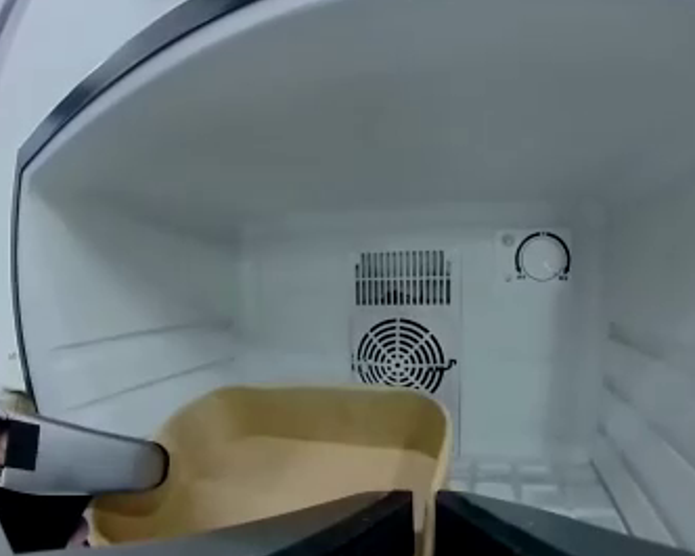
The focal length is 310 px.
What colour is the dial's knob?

The dial's knob is white.

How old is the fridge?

The photo can't show how old the fridge is.

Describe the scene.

A gripper holds an open, tray-like container at the front of a mostly empty fridge or freezer compartment. The back wall has a slotted vent, a round fan vent and a control dial, and there are ridges along the side walls.

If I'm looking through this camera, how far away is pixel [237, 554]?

Somewhere near 5.4 cm.

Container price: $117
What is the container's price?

$117

